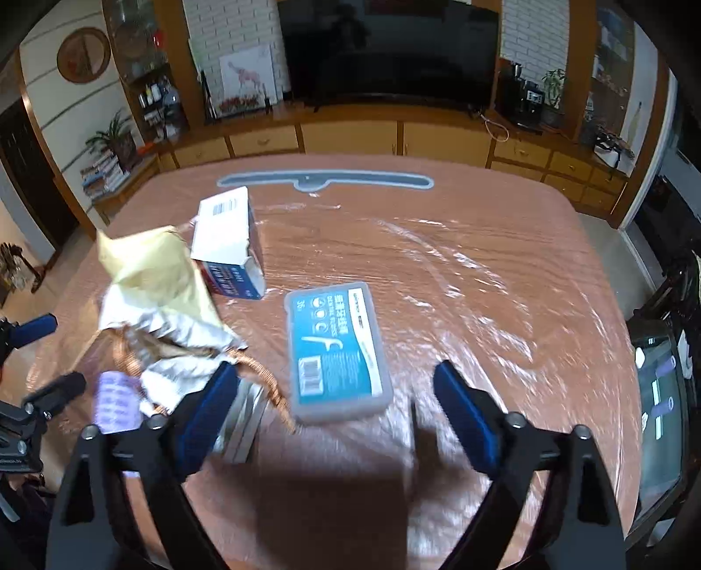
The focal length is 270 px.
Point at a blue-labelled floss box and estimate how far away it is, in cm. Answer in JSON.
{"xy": [338, 351], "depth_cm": 14.5}
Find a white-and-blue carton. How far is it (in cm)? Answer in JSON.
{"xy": [232, 237], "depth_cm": 18.1}
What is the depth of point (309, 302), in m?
0.165
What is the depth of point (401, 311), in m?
0.186
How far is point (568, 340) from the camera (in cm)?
15.5
